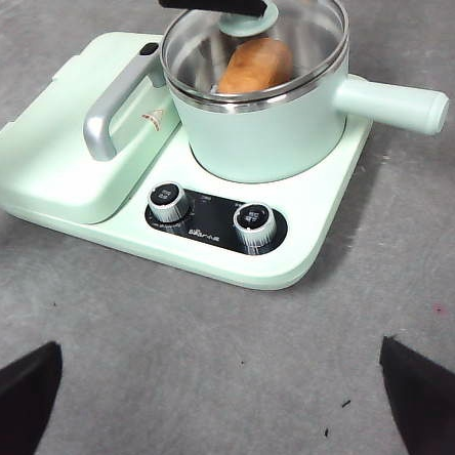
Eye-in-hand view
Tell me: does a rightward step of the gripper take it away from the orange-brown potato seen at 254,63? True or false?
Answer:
False.
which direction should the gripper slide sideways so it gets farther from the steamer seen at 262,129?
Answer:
Left.
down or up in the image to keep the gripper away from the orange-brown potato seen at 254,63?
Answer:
Down.
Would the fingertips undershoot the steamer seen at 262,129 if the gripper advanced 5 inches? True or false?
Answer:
True.
